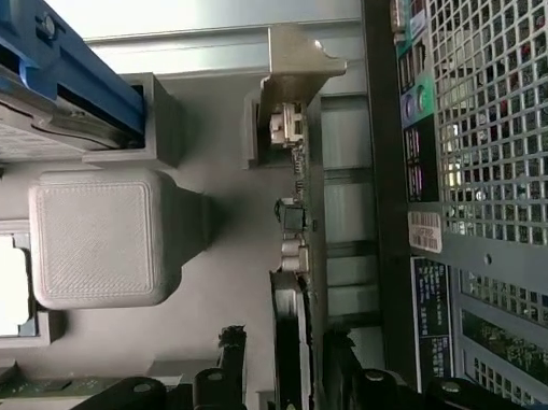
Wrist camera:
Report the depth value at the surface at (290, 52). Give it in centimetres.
10.6 centimetres
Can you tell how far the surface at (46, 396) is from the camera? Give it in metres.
0.203 metres
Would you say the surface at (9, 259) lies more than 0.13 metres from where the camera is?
yes
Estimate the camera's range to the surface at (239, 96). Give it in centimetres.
22.4 centimetres
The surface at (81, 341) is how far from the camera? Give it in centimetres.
22.1 centimetres
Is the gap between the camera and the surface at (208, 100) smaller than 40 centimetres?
yes
